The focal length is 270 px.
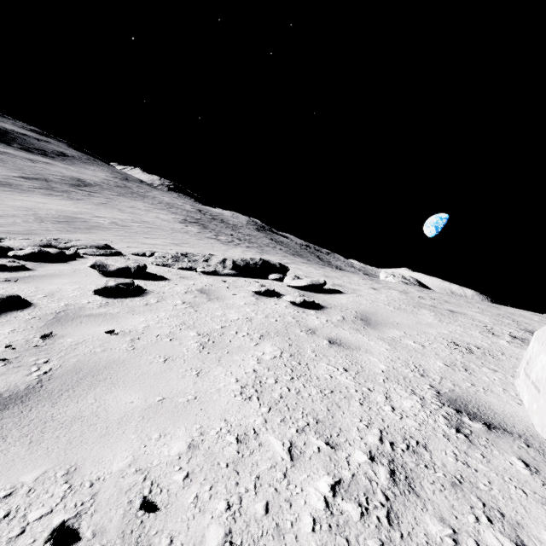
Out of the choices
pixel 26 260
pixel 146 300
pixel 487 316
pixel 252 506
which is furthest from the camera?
pixel 26 260

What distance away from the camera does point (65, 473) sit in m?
1.30

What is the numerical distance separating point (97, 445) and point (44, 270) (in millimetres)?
5668

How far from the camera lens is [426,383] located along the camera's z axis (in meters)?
2.43

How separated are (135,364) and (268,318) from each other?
6.18 ft

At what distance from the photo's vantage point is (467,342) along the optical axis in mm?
3807

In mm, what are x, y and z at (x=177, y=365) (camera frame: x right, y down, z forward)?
(-822, 800, 2359)

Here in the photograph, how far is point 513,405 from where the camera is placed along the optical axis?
2225 millimetres

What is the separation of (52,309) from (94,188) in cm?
5229

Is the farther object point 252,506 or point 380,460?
point 380,460

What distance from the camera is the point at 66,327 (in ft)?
9.70

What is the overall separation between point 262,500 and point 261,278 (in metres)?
6.27

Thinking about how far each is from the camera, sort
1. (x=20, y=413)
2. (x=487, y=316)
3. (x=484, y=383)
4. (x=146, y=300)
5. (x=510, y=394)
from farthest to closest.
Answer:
1. (x=487, y=316)
2. (x=146, y=300)
3. (x=484, y=383)
4. (x=510, y=394)
5. (x=20, y=413)

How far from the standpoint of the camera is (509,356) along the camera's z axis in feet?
11.3

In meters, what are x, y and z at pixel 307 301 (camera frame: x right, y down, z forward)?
(0.60, 0.49, 4.71)

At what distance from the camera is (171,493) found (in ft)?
4.09

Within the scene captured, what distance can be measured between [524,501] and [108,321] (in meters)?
3.74

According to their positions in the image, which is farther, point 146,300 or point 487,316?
point 487,316

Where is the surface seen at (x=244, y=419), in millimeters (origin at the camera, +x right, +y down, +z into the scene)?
(-185, 946, 1766)

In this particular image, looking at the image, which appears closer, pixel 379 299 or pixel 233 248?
pixel 379 299

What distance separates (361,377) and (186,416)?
1488 millimetres

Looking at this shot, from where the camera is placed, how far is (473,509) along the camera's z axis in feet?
4.21

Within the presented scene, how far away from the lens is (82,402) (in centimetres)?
180
